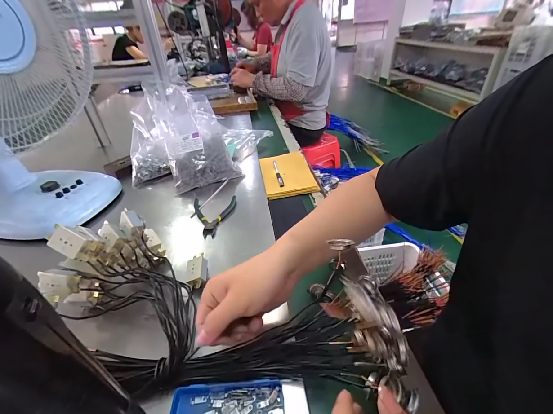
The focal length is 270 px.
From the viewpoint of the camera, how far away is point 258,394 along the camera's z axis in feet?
0.92

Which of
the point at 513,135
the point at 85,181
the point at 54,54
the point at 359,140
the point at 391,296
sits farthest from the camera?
the point at 359,140

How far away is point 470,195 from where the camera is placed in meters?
0.30

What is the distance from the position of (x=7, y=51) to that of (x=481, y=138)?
671mm

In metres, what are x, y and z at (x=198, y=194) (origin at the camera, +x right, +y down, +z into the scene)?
(-0.195, -0.031, 0.659)

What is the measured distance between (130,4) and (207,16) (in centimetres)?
139.9

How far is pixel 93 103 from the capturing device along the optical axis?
87.2 centimetres

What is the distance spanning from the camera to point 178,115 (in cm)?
88.3

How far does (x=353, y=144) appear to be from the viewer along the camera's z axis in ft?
8.74

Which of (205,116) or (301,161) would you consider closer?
(205,116)

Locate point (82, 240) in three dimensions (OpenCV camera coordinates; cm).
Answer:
(-23.3, 4.0, 31.8)

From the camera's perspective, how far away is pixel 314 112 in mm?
1483

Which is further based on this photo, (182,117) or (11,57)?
(182,117)

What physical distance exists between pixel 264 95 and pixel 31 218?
3.738 feet

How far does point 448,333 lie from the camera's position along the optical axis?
0.30m

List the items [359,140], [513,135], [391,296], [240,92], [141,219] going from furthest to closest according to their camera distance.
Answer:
1. [359,140]
2. [240,92]
3. [391,296]
4. [141,219]
5. [513,135]

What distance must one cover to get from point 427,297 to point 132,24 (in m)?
1.30

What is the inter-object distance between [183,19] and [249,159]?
1.83m

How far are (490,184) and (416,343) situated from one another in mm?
203

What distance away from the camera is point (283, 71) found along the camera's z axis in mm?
1470

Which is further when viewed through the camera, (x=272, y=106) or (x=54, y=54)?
(x=272, y=106)

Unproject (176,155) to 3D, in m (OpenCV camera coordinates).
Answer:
(-0.248, -0.128, 0.656)

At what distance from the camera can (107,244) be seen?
360 millimetres
